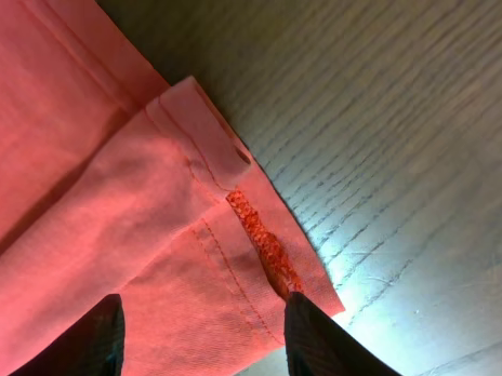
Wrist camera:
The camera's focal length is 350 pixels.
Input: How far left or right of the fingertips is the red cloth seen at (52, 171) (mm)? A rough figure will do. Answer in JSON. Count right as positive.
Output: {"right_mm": -59}
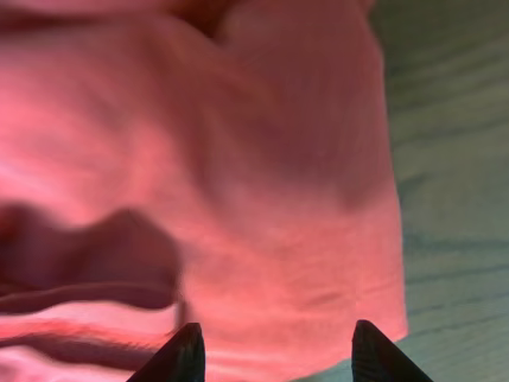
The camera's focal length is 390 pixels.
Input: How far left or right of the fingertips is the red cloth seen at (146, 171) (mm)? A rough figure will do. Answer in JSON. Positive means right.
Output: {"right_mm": -50}
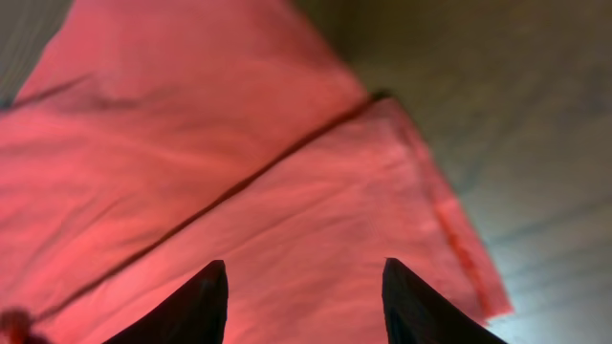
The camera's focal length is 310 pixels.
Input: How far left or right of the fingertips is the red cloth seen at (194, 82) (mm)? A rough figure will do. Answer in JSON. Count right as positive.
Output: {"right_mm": -78}
